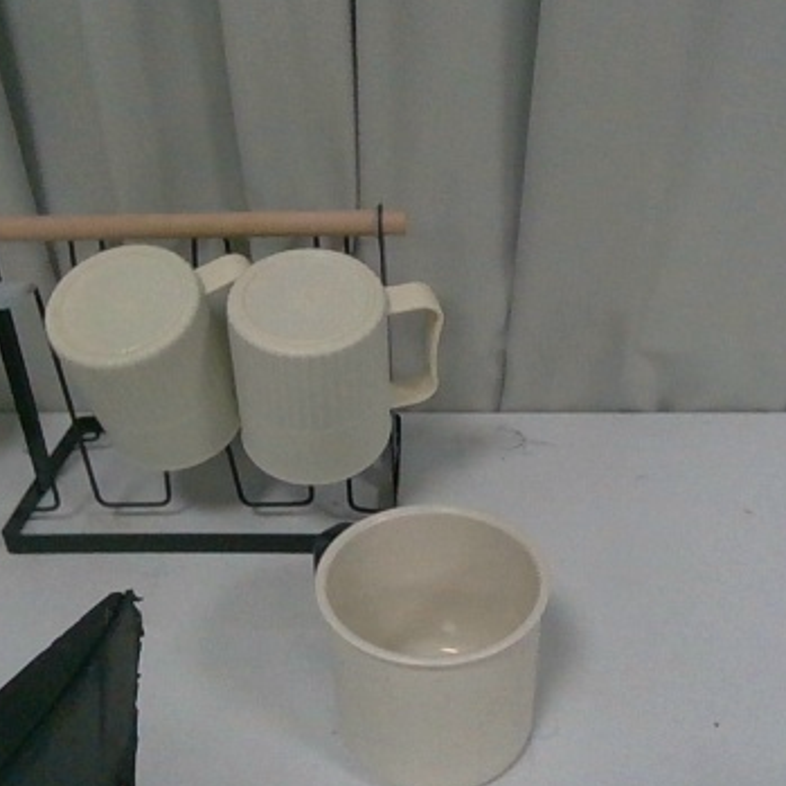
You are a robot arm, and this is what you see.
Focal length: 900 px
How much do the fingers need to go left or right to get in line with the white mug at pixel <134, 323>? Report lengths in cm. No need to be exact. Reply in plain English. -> The left/right displacement of the white mug at pixel <134, 323> relative to the tool tip is 13 centimetres to the left.
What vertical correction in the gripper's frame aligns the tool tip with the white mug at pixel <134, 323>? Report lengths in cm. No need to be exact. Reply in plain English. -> The TCP, moving up or down in gripper coordinates to center on the white mug at pixel <134, 323>, needs to go 11 centimetres down.
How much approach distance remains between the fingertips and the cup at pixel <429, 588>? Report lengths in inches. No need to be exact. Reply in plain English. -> To be level with the cup at pixel <429, 588>, the gripper must still advance 10 inches.
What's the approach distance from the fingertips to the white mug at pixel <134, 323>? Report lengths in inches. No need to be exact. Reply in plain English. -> Moving straight along its axis, the tool tip reaches the level of the white mug at pixel <134, 323> after 12 inches.
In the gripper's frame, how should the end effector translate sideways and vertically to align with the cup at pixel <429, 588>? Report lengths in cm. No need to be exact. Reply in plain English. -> To center the cup at pixel <429, 588> on the tool axis, the gripper moves 1 centimetre to the right and 22 centimetres down.
